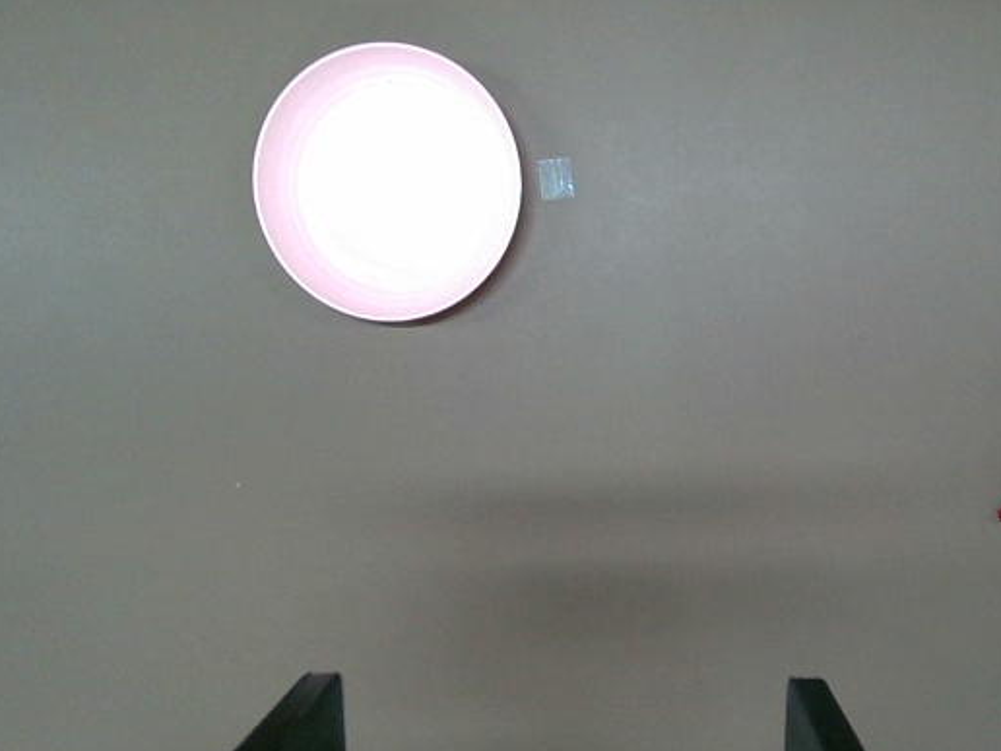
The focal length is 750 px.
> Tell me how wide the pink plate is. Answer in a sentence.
It measures about 19.8 cm.
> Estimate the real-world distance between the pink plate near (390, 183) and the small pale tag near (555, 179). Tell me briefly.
Around 12.3 cm, point to point.
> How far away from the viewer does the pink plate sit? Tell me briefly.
Around 56.1 cm.
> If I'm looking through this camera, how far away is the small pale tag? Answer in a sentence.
It's roughly 56.3 cm from the lens.
